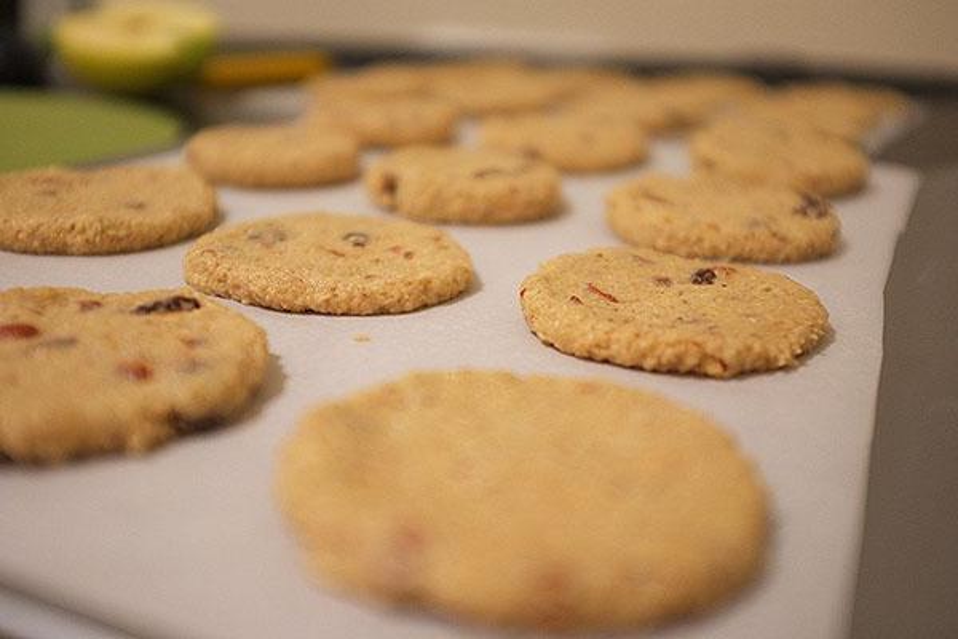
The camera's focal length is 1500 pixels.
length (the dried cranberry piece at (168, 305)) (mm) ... 11
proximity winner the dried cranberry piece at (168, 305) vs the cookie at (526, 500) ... cookie
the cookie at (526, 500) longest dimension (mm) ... 67
